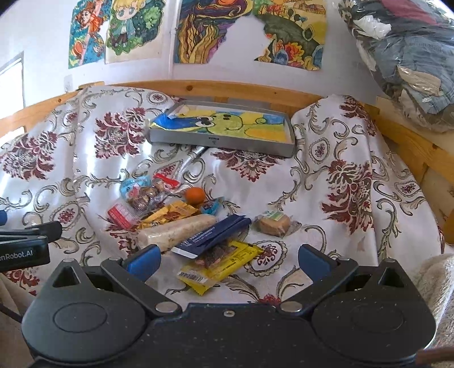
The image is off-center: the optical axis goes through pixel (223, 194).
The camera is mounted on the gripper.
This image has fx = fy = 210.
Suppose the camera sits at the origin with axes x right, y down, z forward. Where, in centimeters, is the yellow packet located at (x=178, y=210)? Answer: (-9.1, 2.7, 37.5)
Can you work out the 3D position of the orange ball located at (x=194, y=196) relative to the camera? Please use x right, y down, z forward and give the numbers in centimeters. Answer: (-6.5, 0.2, 40.0)
